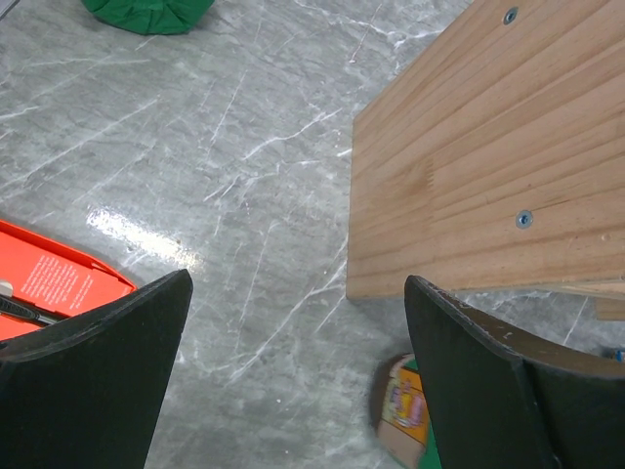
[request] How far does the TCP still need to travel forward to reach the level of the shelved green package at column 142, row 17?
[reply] Approx. 0.279 metres.
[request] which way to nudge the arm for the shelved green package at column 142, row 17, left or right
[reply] Looks like left.
